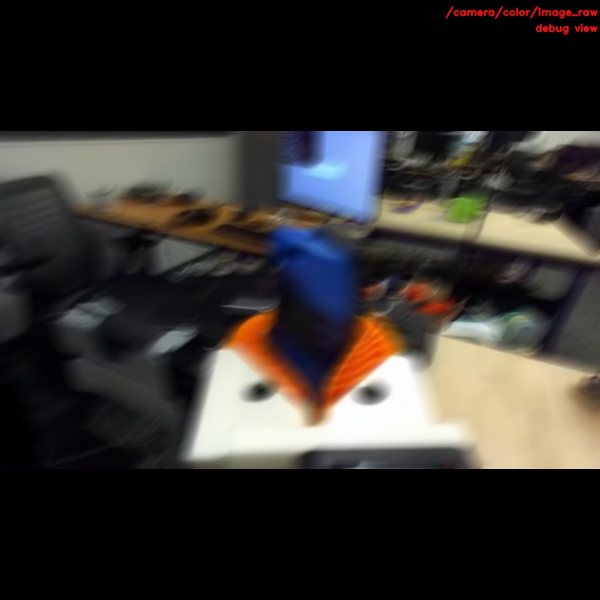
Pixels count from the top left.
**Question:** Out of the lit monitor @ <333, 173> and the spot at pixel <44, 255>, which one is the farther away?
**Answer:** the lit monitor @ <333, 173>

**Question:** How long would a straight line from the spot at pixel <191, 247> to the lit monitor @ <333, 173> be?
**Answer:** 6.6ft

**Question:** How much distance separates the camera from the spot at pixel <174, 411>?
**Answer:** 1.3ft

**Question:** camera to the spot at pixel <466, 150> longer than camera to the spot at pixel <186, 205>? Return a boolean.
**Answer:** true

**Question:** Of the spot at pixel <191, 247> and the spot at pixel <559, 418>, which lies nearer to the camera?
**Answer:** the spot at pixel <559, 418>

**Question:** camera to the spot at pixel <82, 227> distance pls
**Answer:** 5.7ft

